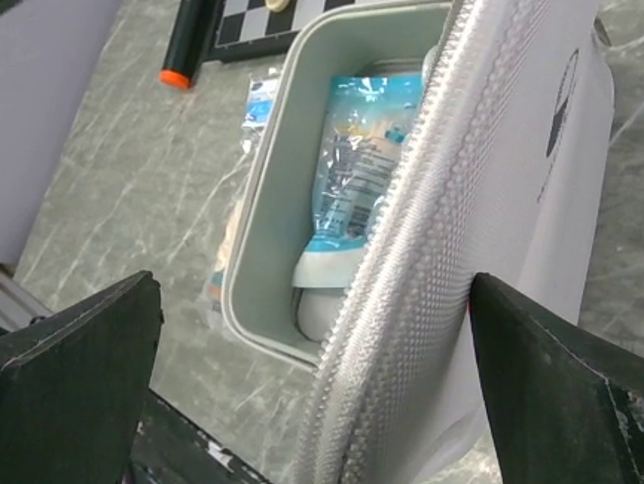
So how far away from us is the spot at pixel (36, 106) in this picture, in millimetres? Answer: 803 millimetres
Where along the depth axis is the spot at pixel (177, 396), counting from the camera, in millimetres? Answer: 558 millimetres
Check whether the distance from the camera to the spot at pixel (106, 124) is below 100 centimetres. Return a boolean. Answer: true
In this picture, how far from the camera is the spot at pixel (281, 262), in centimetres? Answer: 46.5 centimetres
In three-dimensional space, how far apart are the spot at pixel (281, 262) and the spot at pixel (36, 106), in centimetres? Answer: 53.6 centimetres
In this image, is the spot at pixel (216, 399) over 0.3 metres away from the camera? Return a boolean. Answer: true
